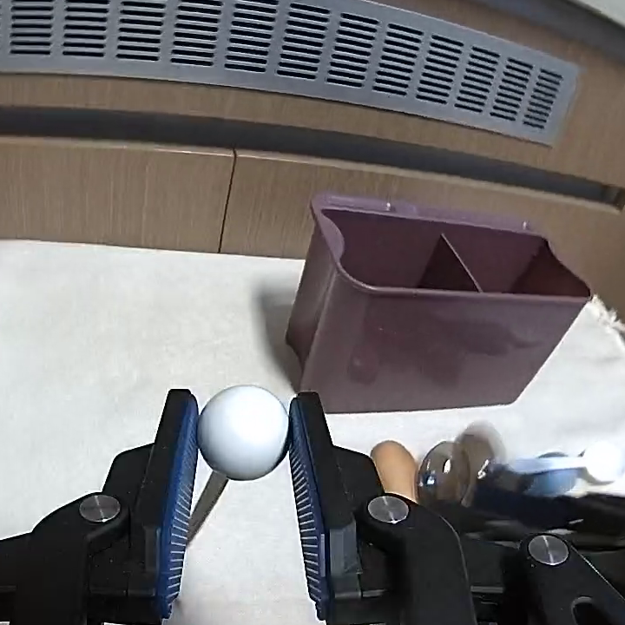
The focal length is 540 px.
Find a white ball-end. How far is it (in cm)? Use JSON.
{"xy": [246, 430], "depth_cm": 11.1}
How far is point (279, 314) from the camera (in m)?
0.399
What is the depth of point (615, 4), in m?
0.326
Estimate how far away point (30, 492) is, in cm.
24.4
